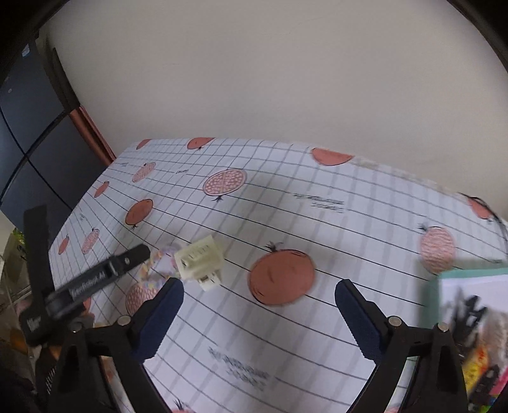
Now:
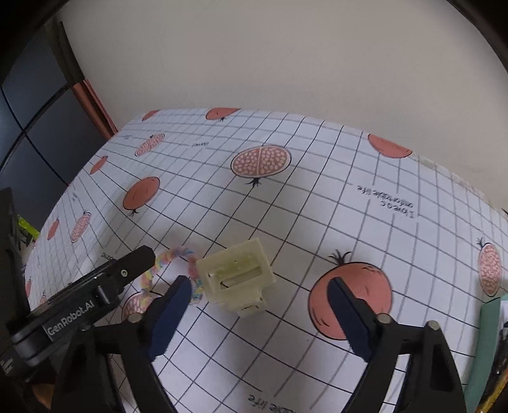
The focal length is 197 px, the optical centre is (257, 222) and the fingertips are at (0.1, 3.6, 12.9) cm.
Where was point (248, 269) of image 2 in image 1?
[206, 257]
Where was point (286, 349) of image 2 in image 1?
[234, 312]
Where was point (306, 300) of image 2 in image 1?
[247, 277]
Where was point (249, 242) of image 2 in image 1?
[205, 238]
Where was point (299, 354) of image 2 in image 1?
[243, 316]
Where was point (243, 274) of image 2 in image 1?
[203, 261]
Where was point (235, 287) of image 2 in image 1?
[199, 270]
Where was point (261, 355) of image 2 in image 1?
[217, 317]
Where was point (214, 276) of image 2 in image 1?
[184, 260]
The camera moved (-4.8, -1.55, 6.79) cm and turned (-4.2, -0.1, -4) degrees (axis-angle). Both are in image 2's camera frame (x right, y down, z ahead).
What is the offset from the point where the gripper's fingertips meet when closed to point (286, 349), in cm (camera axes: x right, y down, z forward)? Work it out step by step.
In image 1: (234, 312)
Lens distortion: too large to triangulate
Depth ≈ 11.4 cm
Right of the camera ≈ 2.0 cm
Down from the camera ≈ 8.7 cm
Offset = (right, down, depth) - fingertips = (2.0, 8.7, 11.4) - (0.1, 3.6, 12.9) = (1.9, 5.1, -1.5) cm
Would closing now pinch that exact spot? no
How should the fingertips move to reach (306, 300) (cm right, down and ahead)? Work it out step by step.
In image 1: (247, 277)
Lens distortion: small
With the camera's turn undone = (247, 277) rotated by (4.2, 0.1, 4) degrees = (244, 261)
Disparity in x = 244 - 306 = -62 px
Pixels from centre = 244 - 257 = -13 px
Depth = (focal length × move right - pixels from centre × move ahead) / disparity = (197 × (-4.8) - (-13) × 6.79) / (-62) = (-945.6 - (-88.27)) / (-62) = -857.33 / (-62) = 13.8 cm
Right of the camera ≈ 3.7 cm
Down from the camera ≈ 5.9 cm
Offset = (right, down, depth) - fingertips = (3.7, 5.9, 13.8) - (0.1, 3.6, 12.9) = (3.6, 2.3, 0.9) cm
Would closing now pinch that exact spot? no
